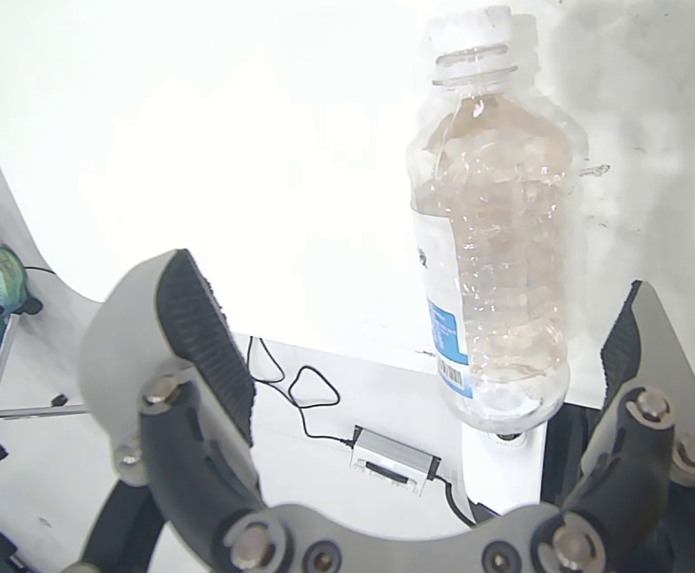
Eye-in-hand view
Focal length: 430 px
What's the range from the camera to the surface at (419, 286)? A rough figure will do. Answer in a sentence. It's 10 in away.
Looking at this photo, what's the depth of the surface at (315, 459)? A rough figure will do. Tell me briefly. Depth: 60 in.
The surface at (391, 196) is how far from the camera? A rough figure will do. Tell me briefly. 9 in, roughly.
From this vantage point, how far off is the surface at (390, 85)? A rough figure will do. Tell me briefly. 8 in.
